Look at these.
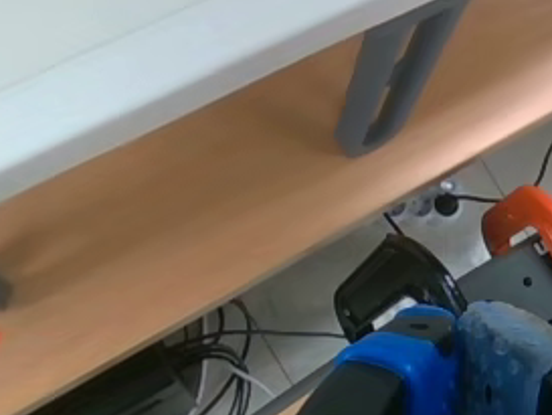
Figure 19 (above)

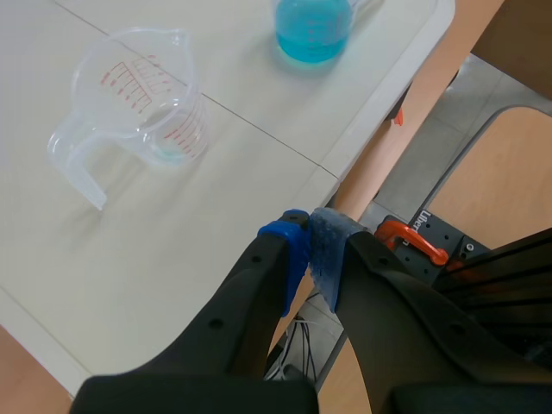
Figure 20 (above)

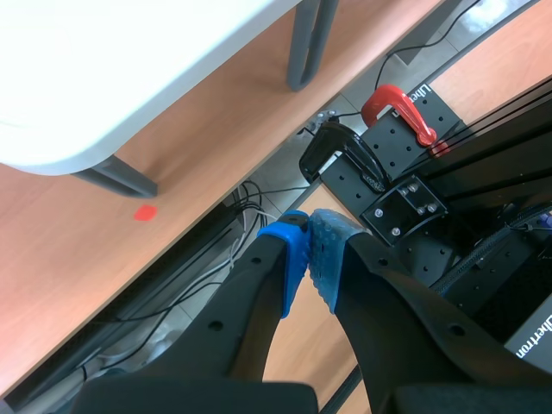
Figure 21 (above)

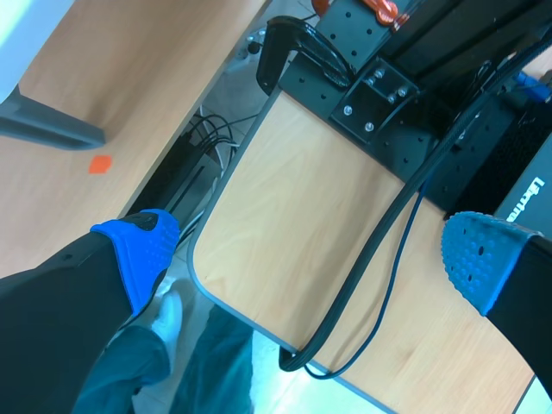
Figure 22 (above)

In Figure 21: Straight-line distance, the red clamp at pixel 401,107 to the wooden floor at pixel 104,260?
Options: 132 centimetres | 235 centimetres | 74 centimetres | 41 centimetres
41 centimetres
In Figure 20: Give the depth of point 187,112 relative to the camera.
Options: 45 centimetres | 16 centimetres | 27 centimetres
27 centimetres
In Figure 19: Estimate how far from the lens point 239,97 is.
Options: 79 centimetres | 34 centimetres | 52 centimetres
52 centimetres
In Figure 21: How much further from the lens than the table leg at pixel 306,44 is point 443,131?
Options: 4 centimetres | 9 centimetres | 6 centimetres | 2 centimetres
9 centimetres
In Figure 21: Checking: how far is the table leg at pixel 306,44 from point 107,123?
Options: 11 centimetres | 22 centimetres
22 centimetres
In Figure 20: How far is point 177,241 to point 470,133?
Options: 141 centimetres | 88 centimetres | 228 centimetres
141 centimetres
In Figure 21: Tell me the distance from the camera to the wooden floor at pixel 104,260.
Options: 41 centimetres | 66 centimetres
41 centimetres
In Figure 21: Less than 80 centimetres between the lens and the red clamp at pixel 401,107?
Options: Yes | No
Yes
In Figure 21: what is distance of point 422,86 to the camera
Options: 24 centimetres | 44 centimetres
44 centimetres
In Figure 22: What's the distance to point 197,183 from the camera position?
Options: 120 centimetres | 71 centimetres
71 centimetres
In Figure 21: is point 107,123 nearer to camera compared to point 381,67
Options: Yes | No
Yes
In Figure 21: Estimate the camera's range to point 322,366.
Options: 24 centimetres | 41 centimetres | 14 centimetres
41 centimetres
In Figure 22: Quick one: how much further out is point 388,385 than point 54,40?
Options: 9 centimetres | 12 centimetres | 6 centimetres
6 centimetres
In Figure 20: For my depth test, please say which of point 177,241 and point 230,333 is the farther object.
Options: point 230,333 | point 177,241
point 177,241
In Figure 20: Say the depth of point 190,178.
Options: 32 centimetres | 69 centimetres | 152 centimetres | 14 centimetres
32 centimetres
